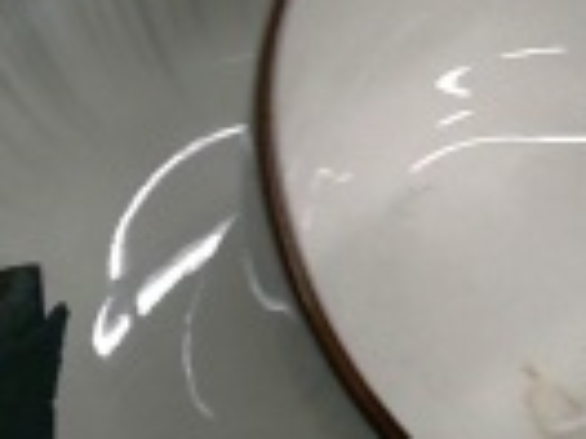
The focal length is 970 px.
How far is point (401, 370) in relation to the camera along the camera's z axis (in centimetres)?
17.8

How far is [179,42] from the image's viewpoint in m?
0.18

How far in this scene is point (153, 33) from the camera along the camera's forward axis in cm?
18.0

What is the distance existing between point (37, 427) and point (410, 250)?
0.358 feet

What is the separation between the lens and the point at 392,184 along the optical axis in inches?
7.32

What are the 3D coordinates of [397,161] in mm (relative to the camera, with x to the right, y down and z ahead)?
(20, -11, 184)

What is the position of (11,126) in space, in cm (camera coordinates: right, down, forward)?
(-4.8, -1.6, 16.5)

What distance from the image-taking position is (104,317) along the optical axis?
0.17 metres

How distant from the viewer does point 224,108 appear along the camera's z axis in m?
0.19

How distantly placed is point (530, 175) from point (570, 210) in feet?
0.04

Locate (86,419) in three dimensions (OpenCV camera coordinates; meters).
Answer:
(-0.035, 0.034, 0.162)

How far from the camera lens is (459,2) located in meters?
0.16

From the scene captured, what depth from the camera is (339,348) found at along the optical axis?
10.3 cm

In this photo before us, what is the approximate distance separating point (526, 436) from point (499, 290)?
0.094 feet

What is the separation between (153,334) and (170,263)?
14 mm

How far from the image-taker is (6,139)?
165mm
